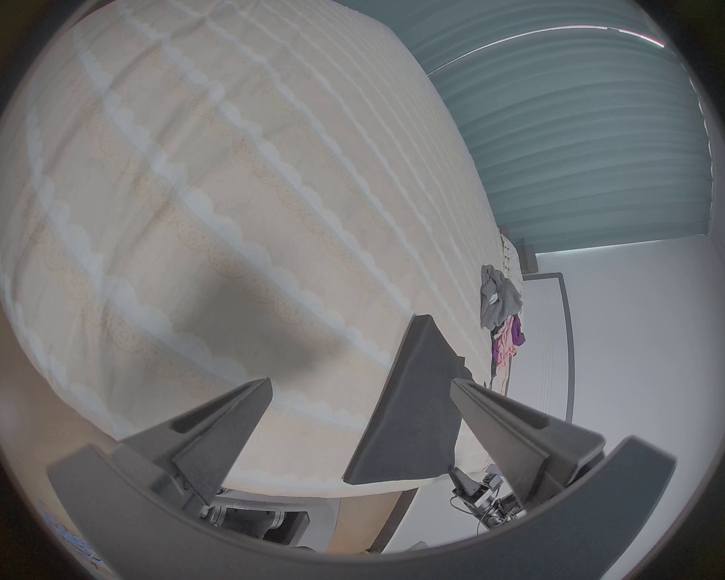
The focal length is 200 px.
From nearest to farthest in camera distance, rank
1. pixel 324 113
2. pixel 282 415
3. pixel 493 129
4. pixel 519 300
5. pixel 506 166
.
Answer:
pixel 282 415, pixel 324 113, pixel 519 300, pixel 493 129, pixel 506 166

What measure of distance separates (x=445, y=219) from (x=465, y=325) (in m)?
0.25

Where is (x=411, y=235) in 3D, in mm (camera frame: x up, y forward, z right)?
(82, 282, 74)

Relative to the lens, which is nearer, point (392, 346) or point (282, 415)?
point (282, 415)

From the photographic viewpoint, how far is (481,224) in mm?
729

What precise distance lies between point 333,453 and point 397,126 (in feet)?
1.63

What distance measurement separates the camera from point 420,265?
0.964ft

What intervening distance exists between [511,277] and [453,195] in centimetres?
89.0

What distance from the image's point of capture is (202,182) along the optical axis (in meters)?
0.10

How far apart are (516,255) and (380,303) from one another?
1.45 metres

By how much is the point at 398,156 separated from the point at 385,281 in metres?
0.22

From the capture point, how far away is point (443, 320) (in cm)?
34.4

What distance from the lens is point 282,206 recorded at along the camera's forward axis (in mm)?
146

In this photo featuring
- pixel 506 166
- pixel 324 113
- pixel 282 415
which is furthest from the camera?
pixel 506 166

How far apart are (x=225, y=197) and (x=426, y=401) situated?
0.33m

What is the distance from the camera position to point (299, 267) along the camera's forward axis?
155mm

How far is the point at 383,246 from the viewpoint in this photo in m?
0.23

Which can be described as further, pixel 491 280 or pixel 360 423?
pixel 491 280

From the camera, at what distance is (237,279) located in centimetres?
12.1

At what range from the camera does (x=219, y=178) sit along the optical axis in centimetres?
11.0

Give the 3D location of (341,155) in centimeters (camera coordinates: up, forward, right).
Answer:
(15.3, 19.5, -2.3)

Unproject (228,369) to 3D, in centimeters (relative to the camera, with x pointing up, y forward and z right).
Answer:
(-5.3, 11.1, -8.9)

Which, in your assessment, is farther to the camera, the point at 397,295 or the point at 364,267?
the point at 397,295
